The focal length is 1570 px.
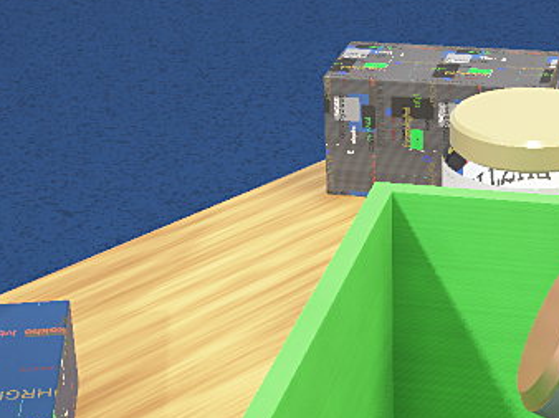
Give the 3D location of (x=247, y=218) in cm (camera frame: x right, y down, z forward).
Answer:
(-1.8, 0.5, 86.6)

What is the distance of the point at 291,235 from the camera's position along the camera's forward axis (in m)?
0.844

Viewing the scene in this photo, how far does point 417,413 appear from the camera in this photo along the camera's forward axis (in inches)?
24.72

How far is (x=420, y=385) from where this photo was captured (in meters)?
0.622

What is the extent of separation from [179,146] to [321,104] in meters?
0.308

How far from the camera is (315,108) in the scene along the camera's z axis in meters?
2.861

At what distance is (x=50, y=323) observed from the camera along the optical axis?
2.196 feet

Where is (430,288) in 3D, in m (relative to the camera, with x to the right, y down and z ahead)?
(0.058, 0.031, 0.603)

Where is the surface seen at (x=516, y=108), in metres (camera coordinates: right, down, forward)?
(0.109, -0.046, 0.719)

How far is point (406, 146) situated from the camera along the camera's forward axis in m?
0.867

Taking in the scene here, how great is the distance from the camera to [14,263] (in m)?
2.310

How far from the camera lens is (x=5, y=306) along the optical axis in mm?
685

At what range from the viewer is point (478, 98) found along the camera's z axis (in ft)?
2.404
